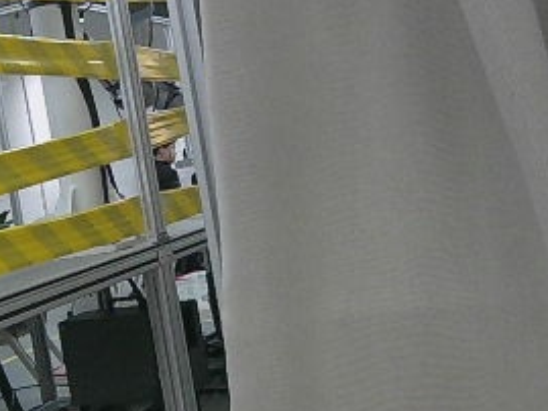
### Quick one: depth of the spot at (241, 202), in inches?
Its depth is about 36.1 in.

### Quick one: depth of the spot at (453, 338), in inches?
Its depth is about 35.4 in.

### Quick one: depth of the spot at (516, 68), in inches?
Its depth is about 31.0 in.

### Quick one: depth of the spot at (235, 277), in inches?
Its depth is about 36.3 in.

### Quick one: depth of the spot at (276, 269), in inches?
Its depth is about 36.5 in.

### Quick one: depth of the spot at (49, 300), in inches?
Its depth is about 70.7 in.

